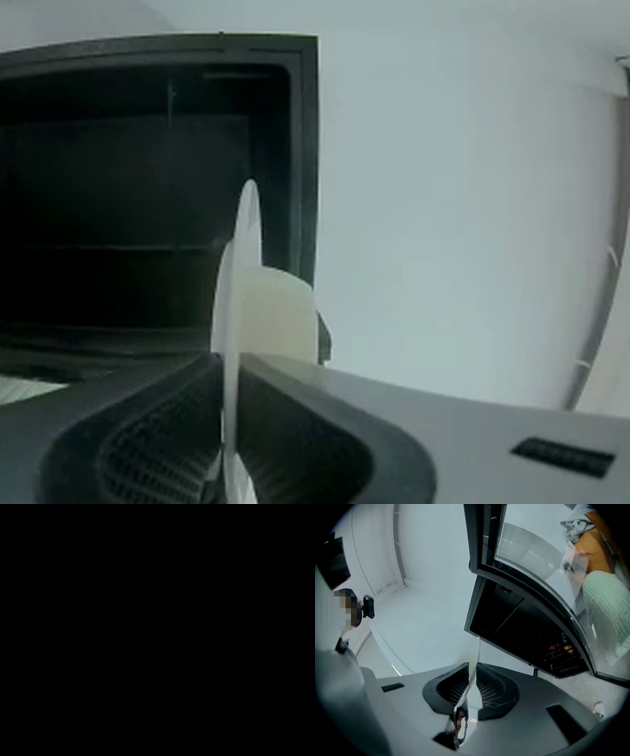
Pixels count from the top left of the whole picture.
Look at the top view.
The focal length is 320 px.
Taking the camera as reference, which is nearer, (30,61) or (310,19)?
(30,61)

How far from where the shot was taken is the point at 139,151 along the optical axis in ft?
1.785

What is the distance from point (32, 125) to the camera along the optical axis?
44.7 centimetres

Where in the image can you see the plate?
[247,232]

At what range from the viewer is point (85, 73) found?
247 millimetres

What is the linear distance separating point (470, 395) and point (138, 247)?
1.299 meters

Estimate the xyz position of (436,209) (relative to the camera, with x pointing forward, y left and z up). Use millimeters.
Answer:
(922, -355, 114)

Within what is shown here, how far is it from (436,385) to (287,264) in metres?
1.026

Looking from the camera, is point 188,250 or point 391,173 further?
point 391,173

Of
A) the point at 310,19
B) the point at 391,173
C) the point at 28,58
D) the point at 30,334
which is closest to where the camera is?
the point at 28,58

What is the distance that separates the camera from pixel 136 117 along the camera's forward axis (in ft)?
1.697

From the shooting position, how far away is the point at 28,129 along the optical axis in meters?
0.446

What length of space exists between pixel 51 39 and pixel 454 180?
115.2cm

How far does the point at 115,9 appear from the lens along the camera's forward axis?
512 mm

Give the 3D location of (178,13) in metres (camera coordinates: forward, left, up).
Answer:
(0.565, 0.296, 0.557)

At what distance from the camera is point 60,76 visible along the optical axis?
0.803 ft

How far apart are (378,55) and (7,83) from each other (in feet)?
2.629

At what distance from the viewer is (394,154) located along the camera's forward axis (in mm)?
834
